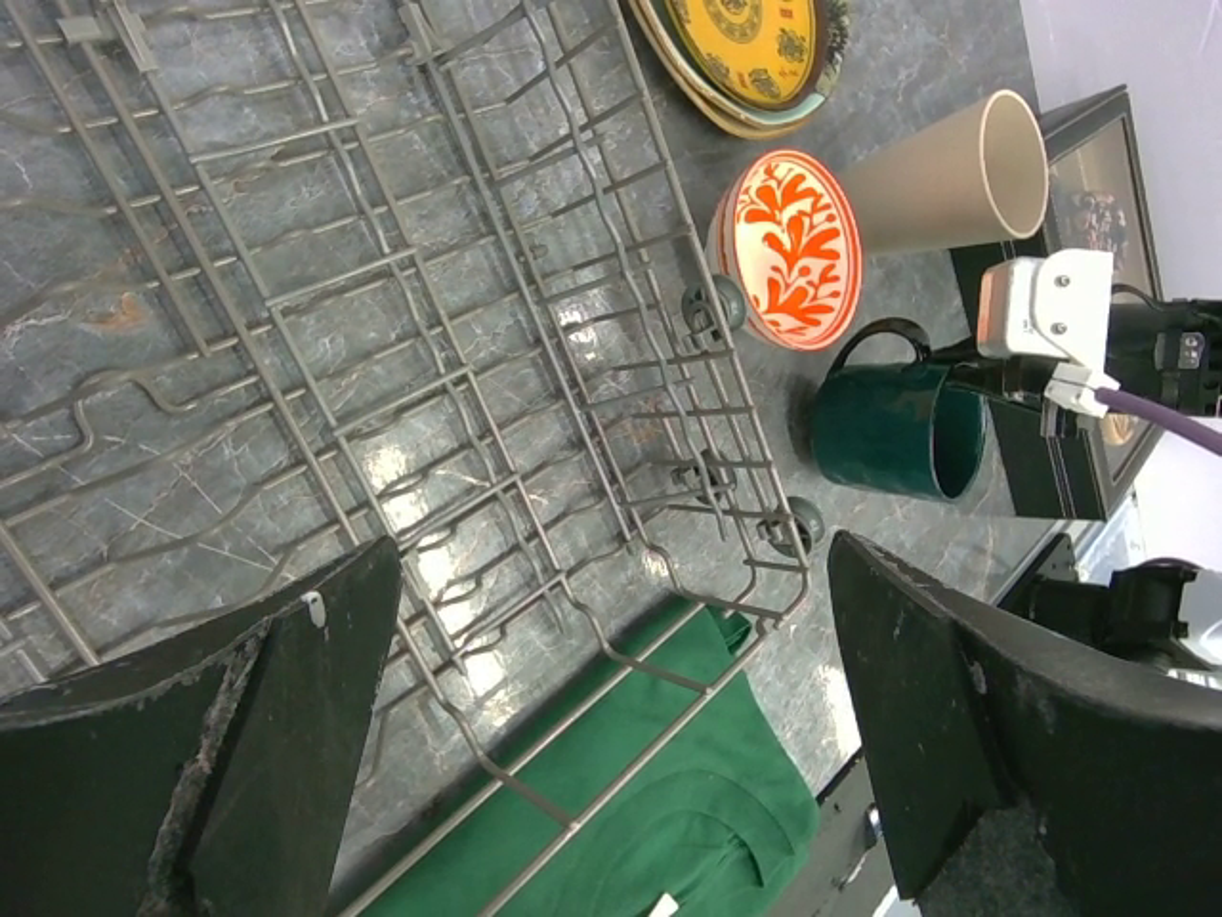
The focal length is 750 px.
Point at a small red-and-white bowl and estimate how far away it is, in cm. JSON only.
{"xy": [783, 234], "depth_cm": 47.5}
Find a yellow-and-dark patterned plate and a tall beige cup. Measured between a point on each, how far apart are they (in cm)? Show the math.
Yellow-and-dark patterned plate: pixel (757, 48), depth ≈ 45.8 cm
Tall beige cup: pixel (965, 182), depth ≈ 43.2 cm
Difference across the image ≈ 14.8 cm
Depth difference = 45.8 − 43.2 = 2.6 cm
Straight-line distance = √(difference across the image² + depth difference²) = √(14.8² + 2.6²) = 15.0 cm
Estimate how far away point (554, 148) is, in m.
0.37
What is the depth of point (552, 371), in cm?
39.5
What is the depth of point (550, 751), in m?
0.37
